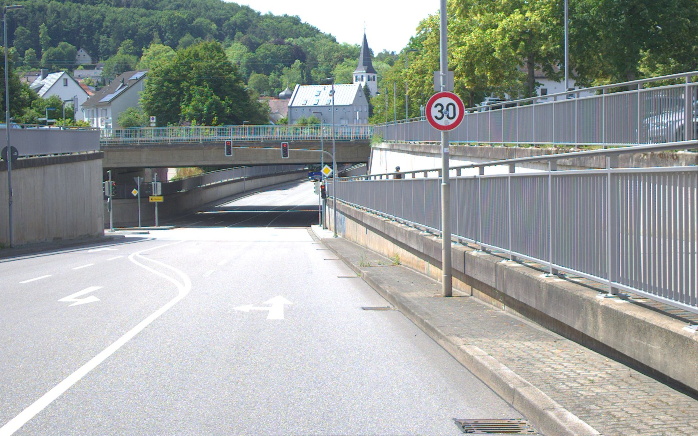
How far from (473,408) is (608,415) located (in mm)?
1434

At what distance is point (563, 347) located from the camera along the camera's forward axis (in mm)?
12021

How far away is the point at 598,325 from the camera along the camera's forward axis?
11.1 m

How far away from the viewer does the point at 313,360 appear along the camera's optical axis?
1241 cm

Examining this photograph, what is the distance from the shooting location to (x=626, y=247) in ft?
35.4

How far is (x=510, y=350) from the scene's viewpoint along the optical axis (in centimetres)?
1186

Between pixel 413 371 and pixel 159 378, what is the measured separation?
2343mm

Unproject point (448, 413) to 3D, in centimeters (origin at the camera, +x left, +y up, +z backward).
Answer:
(-76, -148, -925)

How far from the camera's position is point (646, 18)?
31783 mm

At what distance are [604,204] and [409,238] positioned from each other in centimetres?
1986

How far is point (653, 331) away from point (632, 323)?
67cm

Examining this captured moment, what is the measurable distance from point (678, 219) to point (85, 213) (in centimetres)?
5062

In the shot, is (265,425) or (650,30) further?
(650,30)

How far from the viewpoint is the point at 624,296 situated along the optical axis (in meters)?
10.8

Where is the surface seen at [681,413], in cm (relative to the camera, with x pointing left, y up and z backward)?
(-219, -130, -814)

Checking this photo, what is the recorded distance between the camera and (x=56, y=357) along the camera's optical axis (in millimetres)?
12327

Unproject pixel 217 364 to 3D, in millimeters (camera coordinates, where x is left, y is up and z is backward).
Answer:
(1240, -1445, -11960)

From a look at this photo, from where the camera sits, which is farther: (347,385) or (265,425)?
(347,385)

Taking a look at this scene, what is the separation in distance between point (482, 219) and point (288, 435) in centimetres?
1084

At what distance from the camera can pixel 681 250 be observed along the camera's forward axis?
30.3 feet

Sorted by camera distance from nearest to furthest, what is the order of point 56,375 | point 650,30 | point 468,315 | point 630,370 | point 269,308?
1. point 630,370
2. point 56,375
3. point 468,315
4. point 269,308
5. point 650,30

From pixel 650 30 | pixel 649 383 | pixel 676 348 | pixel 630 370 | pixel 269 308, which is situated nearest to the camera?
pixel 676 348

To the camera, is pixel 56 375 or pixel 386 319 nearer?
pixel 56 375
